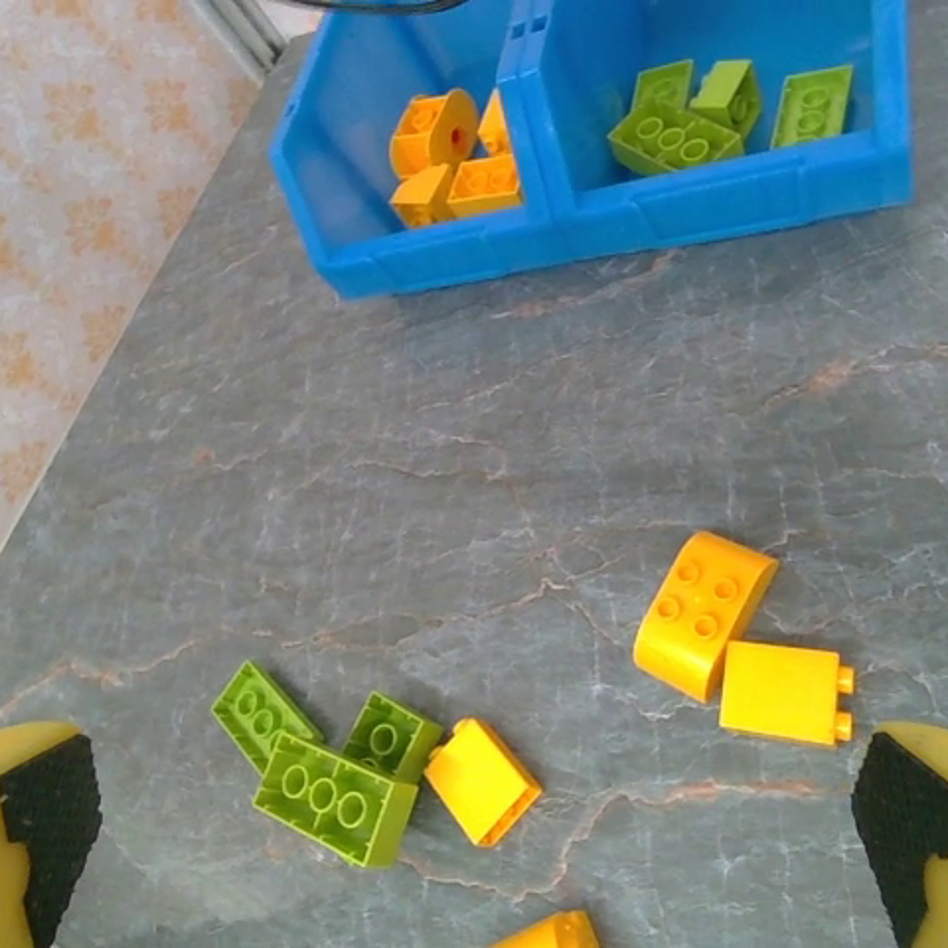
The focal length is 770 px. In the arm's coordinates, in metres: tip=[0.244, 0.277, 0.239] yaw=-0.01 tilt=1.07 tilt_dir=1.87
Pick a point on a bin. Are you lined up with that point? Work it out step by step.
Bin: pixel (625, 210)
Spot straight below the gripper: (788, 864)
Error right in the image ≈ -0.010 m
Error up in the image ≈ 0.271 m
Image right, in the arm's axes = (cos(yaw), sin(yaw)) = (cos(-0.01), sin(-0.01)) = (1.000, -0.010)
Image up, in the arm's axes = (-sin(yaw), cos(yaw)) = (0.010, 1.000)
Move = error right × image right + error up × image up = -0.010 × (1.000, -0.010) + 0.271 × (0.010, 1.000) = (-0.007, 0.271) m
Goal = tip + move = (0.244, 0.277) + (-0.007, 0.271) = (0.237, 0.548) m
Distance to move = √((-0.007)² + 0.271²) = 0.271 m
Lined up (within 0.02 m)? 0.271 ≥ 0.02, so no
